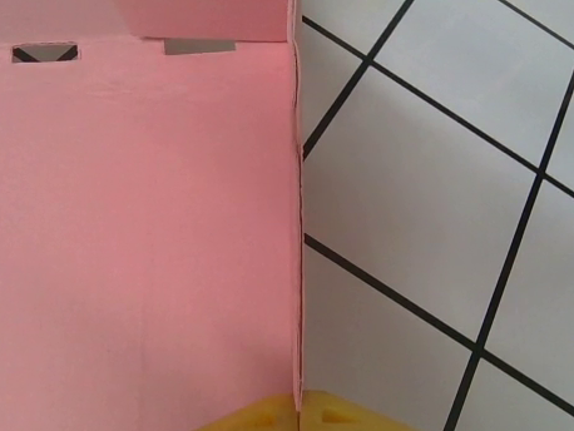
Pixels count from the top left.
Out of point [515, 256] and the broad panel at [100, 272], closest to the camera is the broad panel at [100, 272].
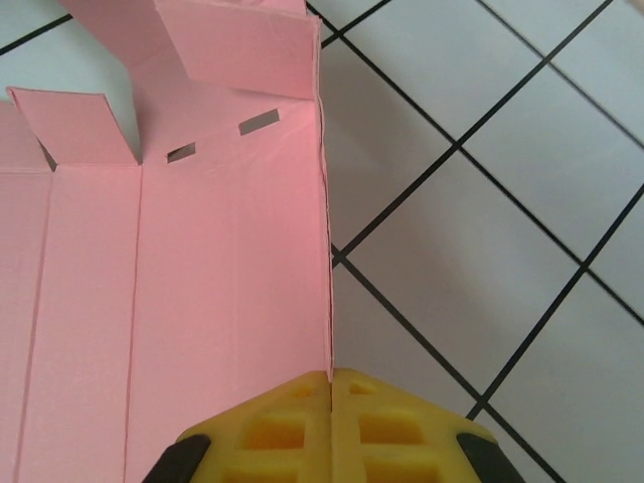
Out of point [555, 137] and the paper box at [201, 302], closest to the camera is the paper box at [201, 302].
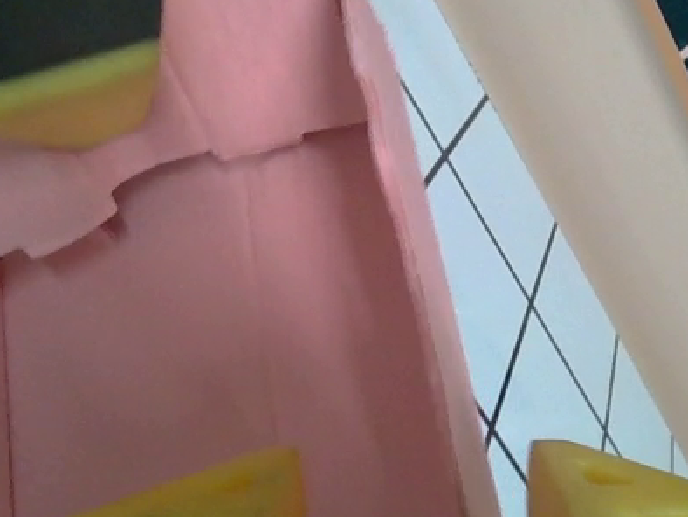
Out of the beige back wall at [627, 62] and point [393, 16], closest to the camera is point [393, 16].
